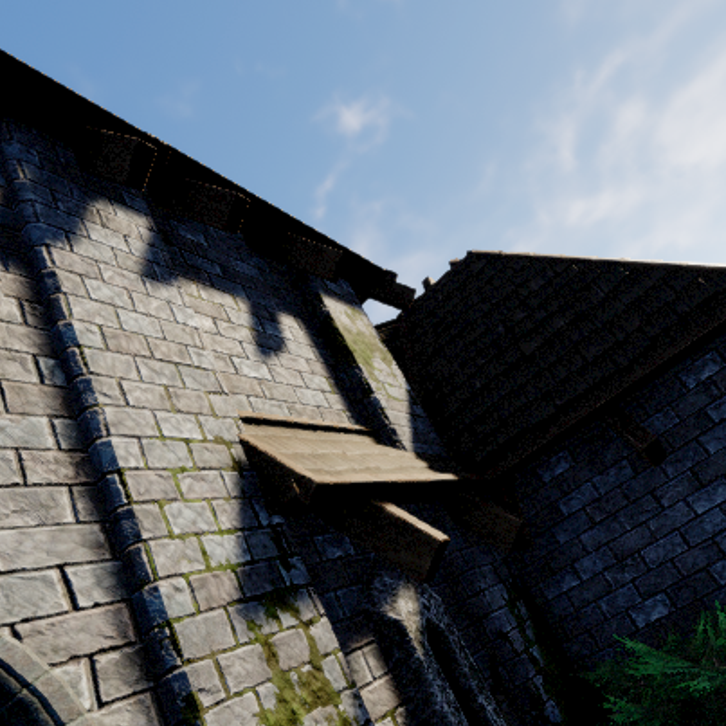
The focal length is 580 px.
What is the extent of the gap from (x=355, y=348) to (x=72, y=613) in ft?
12.9

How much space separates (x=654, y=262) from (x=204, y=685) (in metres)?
5.05

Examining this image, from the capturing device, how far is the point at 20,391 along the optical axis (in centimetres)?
278

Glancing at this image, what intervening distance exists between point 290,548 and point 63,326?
1.68 meters

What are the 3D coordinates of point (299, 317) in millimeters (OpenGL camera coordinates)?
(-613, 436, -5895)

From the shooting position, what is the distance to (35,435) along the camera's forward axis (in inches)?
106

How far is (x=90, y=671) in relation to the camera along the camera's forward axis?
2.18 metres

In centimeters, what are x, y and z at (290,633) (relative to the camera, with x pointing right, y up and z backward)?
(-35, -135, -283)

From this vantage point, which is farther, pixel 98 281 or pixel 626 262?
pixel 626 262

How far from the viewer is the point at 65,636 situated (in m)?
2.20

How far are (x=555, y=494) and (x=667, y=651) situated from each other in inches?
65.7

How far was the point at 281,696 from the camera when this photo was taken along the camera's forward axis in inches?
101

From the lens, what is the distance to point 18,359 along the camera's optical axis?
9.51ft

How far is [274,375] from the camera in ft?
15.7

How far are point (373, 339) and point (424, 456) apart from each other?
5.43 feet

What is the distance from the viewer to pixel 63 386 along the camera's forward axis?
2.99m

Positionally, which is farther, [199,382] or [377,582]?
[377,582]

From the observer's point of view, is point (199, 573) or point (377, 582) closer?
point (199, 573)

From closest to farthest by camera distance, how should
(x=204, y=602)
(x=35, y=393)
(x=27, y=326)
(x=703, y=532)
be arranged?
(x=204, y=602)
(x=35, y=393)
(x=27, y=326)
(x=703, y=532)

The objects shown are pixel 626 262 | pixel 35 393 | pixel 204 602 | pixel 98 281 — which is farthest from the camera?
pixel 626 262

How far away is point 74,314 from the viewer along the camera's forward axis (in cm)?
322

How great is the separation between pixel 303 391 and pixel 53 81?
271cm

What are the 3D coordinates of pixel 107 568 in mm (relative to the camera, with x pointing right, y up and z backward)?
(-1079, -881, -2497)
